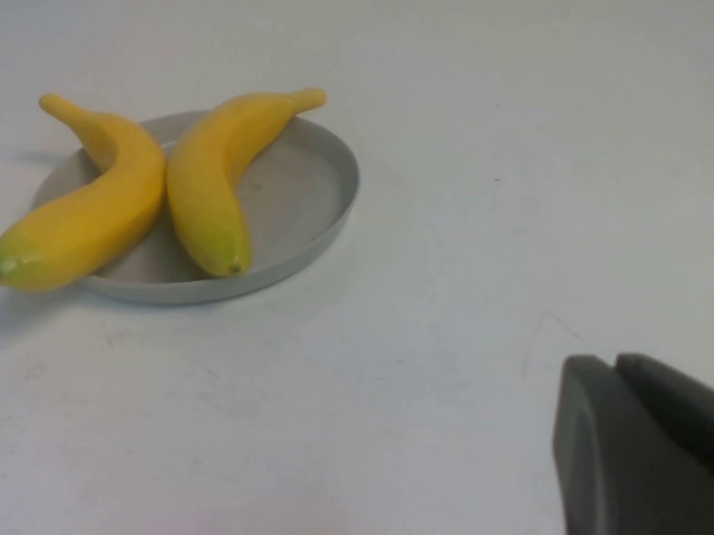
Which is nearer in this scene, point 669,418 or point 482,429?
point 669,418

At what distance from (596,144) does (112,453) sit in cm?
26.0

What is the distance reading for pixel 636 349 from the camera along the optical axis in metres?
0.234

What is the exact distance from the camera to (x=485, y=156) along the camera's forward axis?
324 mm

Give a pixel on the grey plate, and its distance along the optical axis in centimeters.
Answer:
[302,200], 29.3 centimeters

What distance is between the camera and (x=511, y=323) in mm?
243

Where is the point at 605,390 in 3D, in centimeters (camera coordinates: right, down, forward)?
(3.8, 1.7, 9.9)

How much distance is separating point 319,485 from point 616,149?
0.227 m

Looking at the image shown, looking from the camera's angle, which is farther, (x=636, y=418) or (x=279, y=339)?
(x=279, y=339)

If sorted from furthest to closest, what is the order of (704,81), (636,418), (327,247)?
1. (704,81)
2. (327,247)
3. (636,418)

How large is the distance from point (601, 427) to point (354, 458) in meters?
0.124

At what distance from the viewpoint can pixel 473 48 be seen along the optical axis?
41.5 cm

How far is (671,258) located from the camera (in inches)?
10.58

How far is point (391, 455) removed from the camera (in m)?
0.204

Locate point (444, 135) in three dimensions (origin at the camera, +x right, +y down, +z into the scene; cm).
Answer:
(4.9, -7.0, 33.8)

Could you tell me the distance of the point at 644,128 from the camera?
0.344 metres

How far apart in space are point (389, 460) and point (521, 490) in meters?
0.039

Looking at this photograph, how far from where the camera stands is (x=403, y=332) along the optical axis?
0.788 ft
